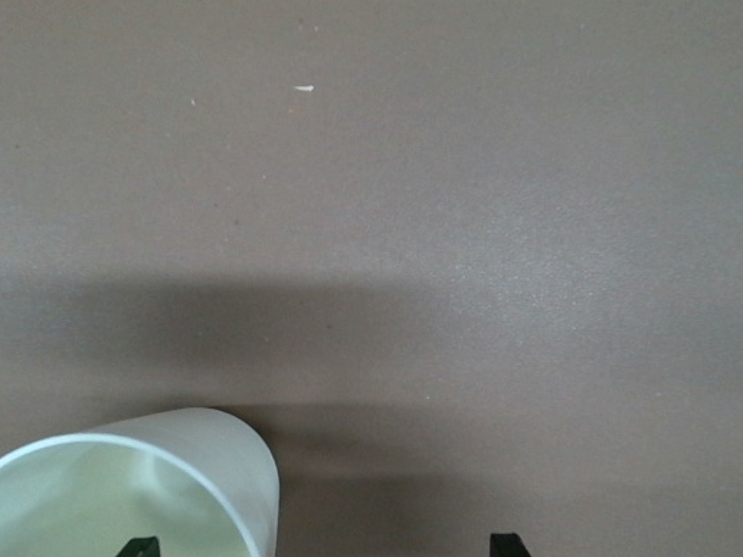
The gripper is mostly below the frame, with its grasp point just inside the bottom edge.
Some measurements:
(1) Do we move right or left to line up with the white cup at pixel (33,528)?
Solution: left
